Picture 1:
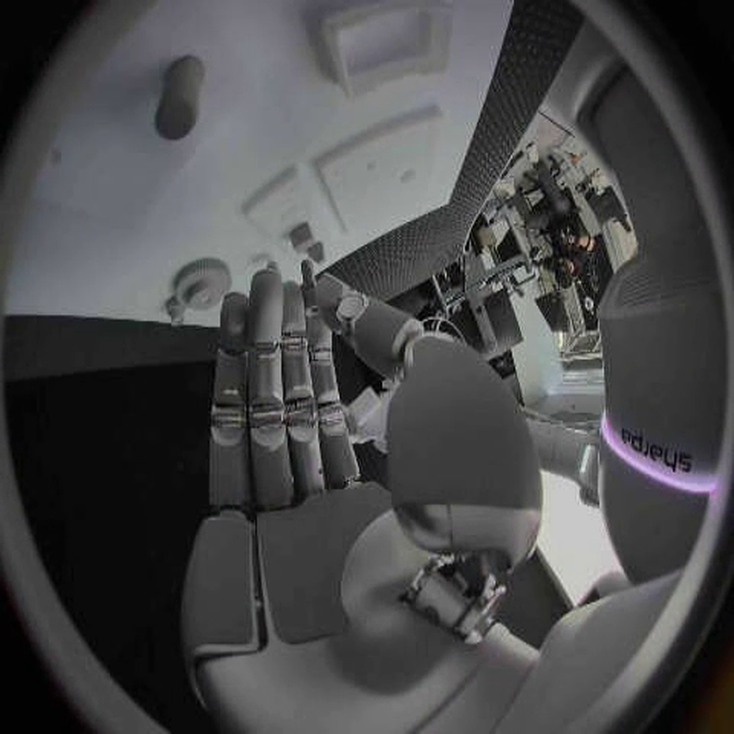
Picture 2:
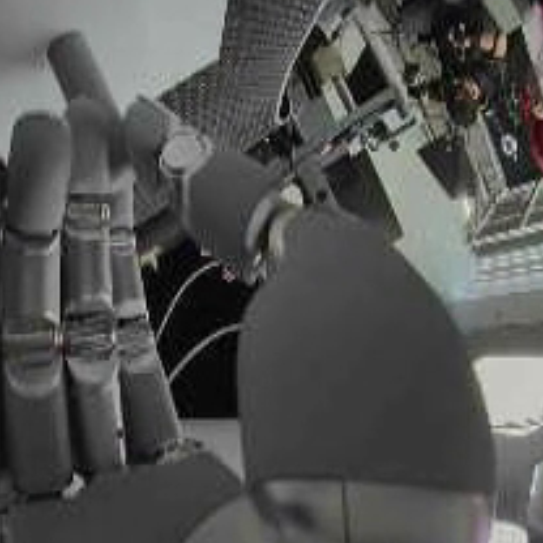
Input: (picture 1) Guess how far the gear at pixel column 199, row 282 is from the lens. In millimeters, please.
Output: 157 mm
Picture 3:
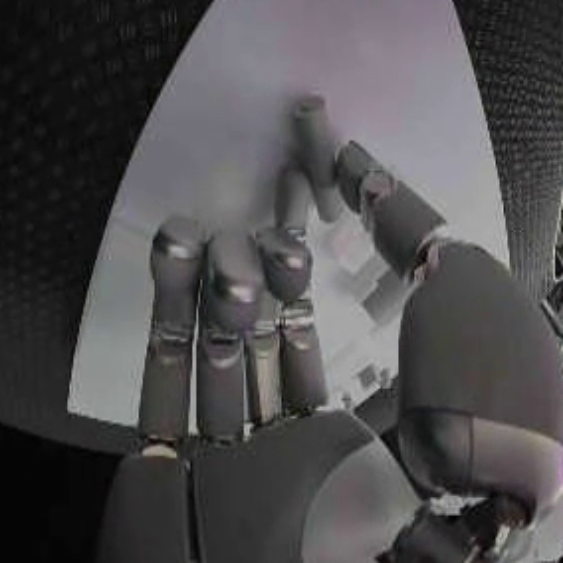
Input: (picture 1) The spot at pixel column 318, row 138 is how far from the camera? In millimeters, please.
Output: 112 mm
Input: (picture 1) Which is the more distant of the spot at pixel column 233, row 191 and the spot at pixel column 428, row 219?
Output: the spot at pixel column 428, row 219
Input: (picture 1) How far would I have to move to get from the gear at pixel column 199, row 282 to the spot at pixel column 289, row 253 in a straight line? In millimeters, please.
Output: 105 mm
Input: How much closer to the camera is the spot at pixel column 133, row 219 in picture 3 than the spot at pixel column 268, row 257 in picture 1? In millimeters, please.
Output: 86 mm
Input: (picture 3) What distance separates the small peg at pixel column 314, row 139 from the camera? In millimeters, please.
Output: 107 mm
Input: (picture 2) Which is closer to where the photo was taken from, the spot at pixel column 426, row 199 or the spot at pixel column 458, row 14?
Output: the spot at pixel column 458, row 14
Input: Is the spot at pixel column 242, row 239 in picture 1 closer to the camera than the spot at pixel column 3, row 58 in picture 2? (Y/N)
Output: N
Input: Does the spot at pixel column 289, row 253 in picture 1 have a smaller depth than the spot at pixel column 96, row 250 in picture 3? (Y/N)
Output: N
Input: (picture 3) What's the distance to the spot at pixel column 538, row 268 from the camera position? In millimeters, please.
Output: 316 mm
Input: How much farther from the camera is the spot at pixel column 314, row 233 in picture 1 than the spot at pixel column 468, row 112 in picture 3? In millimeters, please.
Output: 89 mm
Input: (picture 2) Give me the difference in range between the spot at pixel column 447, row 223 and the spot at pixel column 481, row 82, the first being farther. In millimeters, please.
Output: 1221 mm
